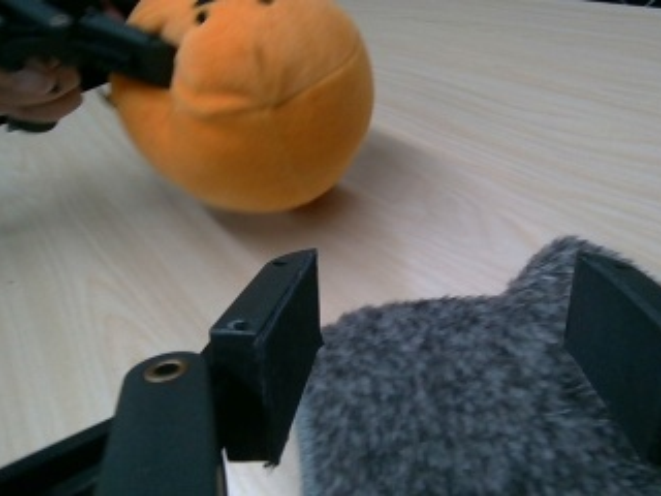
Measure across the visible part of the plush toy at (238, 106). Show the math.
Actual span ≈ 12.6 cm
Edges: (114, 106), (372, 106)
Apparent span = 372 - 114 = 258 px
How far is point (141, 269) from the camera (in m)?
0.267
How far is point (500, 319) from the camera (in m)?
0.154
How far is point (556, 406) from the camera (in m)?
0.137
